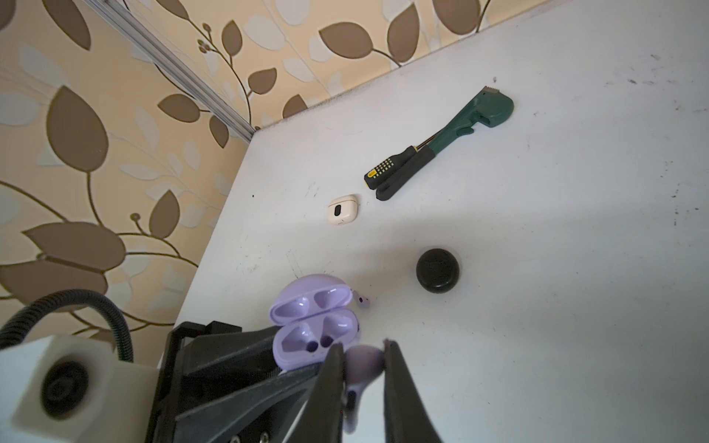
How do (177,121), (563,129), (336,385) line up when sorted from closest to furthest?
(336,385) < (563,129) < (177,121)

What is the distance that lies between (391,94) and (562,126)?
0.997ft

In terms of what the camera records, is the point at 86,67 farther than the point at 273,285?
Yes

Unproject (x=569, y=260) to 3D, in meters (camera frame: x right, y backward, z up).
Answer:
(0.203, -0.245, -0.043)

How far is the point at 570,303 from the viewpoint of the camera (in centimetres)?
23.1

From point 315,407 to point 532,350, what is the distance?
0.246 m

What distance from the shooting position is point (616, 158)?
26.4 cm

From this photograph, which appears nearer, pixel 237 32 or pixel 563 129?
pixel 563 129

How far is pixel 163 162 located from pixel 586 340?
0.812 m

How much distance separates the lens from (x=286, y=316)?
0.144m

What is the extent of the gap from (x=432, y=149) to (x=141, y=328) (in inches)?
26.82

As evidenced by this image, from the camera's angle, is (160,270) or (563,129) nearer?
(563,129)

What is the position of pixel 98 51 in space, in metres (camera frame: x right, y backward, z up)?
(-0.559, -0.524, 0.320)

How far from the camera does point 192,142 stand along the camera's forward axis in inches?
26.26

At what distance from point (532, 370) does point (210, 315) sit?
516 mm

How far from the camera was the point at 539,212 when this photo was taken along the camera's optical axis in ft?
0.913

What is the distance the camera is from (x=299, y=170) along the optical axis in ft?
1.804

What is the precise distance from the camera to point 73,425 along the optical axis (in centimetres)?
9.6

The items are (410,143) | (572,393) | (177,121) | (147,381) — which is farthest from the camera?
(177,121)

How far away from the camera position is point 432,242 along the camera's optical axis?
324mm

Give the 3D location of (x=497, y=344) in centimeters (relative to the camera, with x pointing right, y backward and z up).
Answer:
(13.1, -24.4, -11.9)

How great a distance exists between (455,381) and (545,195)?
21.3cm

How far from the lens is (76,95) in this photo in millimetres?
488
